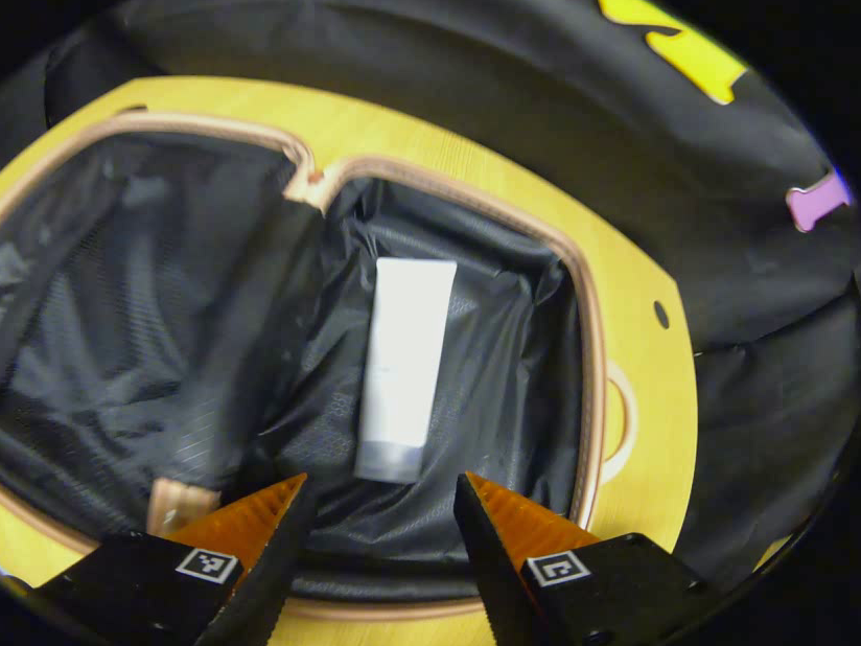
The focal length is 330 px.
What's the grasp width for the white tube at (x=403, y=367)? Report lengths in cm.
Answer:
My estimate is 4.8 cm.
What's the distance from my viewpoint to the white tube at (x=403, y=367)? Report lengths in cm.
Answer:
Estimated at 21.2 cm.
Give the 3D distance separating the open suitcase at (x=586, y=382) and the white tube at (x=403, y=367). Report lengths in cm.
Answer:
Estimated: 13.6 cm.
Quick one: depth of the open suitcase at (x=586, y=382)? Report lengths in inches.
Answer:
Roughly 8.4 in.
